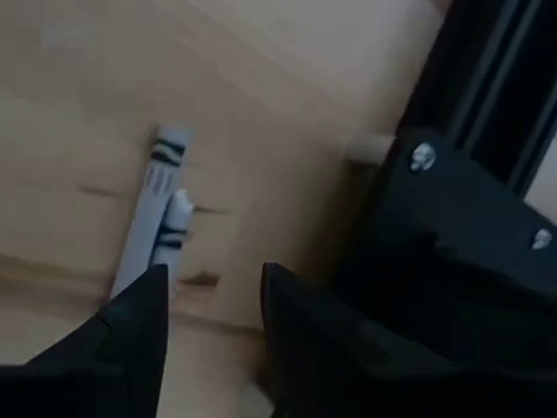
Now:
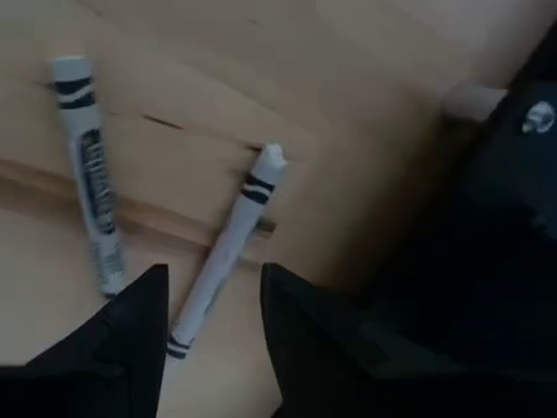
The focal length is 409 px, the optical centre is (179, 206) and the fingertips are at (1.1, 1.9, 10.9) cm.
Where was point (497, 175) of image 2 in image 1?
[402, 208]
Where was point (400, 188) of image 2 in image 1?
[323, 231]
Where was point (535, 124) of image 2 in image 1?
[420, 163]
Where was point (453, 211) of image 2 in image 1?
[373, 245]
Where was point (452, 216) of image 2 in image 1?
[373, 250]
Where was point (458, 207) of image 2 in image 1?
[376, 241]
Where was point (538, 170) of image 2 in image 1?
[433, 200]
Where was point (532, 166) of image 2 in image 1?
[428, 197]
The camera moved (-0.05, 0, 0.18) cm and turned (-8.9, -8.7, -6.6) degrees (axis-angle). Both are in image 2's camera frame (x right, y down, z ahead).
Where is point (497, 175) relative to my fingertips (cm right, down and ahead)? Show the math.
Same point in image 1: (402, 208)
Lens distortion: small
Corrected for the turn = (402, 208) rotated by (8.9, 8.7, 6.6) degrees = (494, 173)
Shift in x = 494 − 497 = -3 px, too small to triangulate
Estimated depth ≈ 11.8 cm
Right of the camera = (x − centre x) × depth / focal length = (497 − 179) × 11.8 / 409 = 9.2 cm
Down from the camera = (y − centre y) × depth / focal length = (175 − 206) × 11.8 / 409 = -0.9 cm
Offset = (right, down, depth) − fingertips = (9.2, -0.9, 11.8) − (1.1, 1.9, 10.9) = (8.1, -2.8, 0.9) cm
Would the fingertips close on that exact spot? no
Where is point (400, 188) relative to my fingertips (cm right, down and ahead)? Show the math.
Same point in image 1: (323, 231)
Lens distortion: small
Corrected for the turn = (323, 231) rotated by (8.9, 8.7, 6.6) degrees = (397, 188)
Shift in x = 397 − 400 = -3 px, too small to triangulate
Estimated depth ≈ 13.6 cm
Right of the camera = (x − centre x) × depth / focal length = (400 − 179) × 13.6 / 409 = 7.3 cm
Down from the camera = (y − centre y) × depth / focal length = (188 − 206) × 13.6 / 409 = -0.6 cm
Offset = (right, down, depth) − fingertips = (7.3, -0.6, 13.6) − (1.1, 1.9, 10.9) = (6.2, -2.5, 2.7) cm
Would the fingertips close on that exact spot? no
